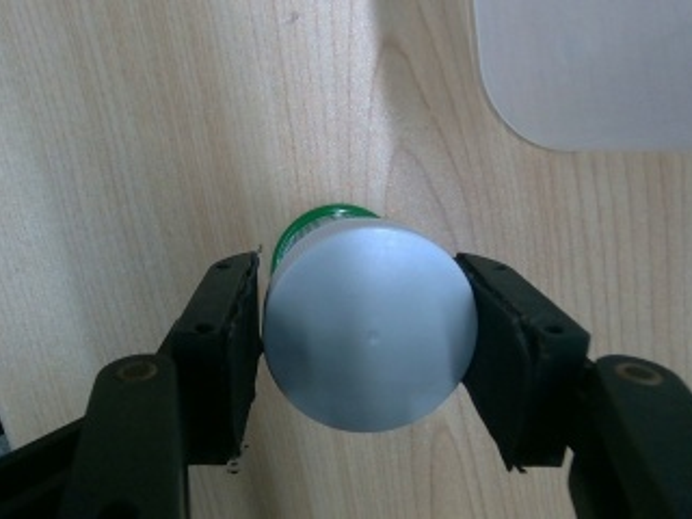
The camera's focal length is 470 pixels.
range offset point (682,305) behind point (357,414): 2.8 inches
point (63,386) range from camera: 5.4 inches
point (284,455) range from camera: 5.9 inches
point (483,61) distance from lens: 5.2 inches
